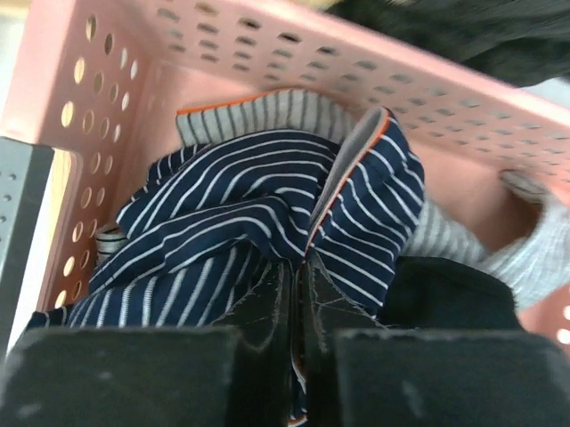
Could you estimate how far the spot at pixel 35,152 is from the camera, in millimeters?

116 mm from the camera.

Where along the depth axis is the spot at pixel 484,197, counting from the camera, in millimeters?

Approximately 225 mm.

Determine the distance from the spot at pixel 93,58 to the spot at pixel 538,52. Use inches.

Roughly 7.0 in.

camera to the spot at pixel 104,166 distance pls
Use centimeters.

About 16.9 cm from the camera.

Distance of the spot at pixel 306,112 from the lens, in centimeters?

I'd estimate 17.5 cm.

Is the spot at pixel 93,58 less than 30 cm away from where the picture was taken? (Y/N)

Y

